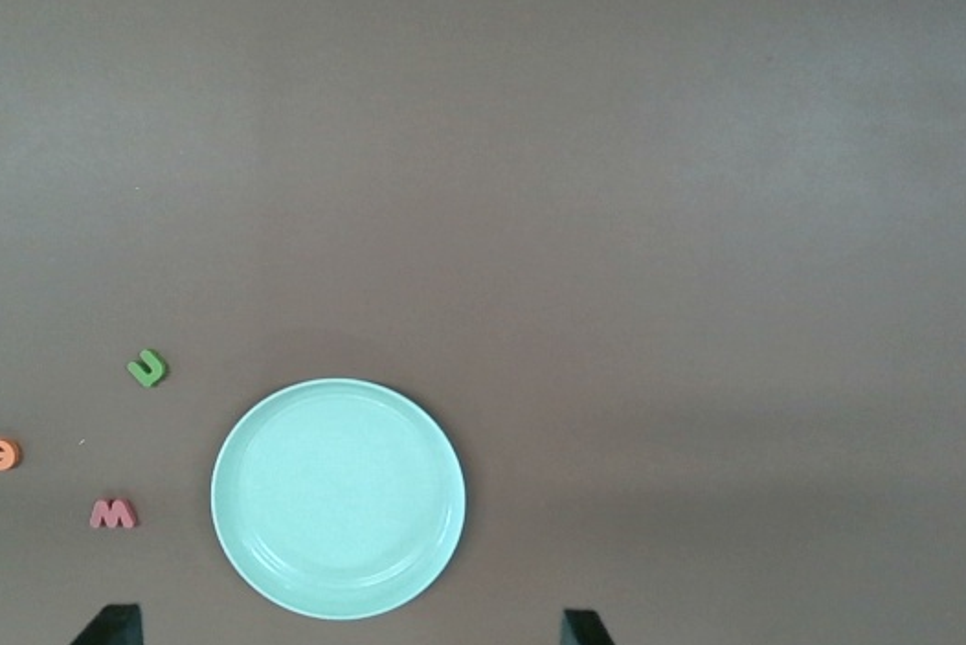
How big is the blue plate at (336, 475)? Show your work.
Real size ≈ 19.7 cm
Opposite edges: (212, 498), (463, 498)
Size in the image = 463 - 212 = 251 px
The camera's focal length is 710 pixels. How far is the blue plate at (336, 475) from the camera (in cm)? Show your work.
Depth = focal length × real size / size in the image = 710 × 19.7 / 251 = 55.7 cm
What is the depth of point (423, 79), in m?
0.52
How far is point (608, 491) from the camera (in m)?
0.57
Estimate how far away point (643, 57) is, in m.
0.52
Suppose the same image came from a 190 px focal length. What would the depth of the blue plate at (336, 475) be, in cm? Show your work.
Depth = focal length × real size / size in the image = 190 × 19.7 / 251 = 14.9 cm
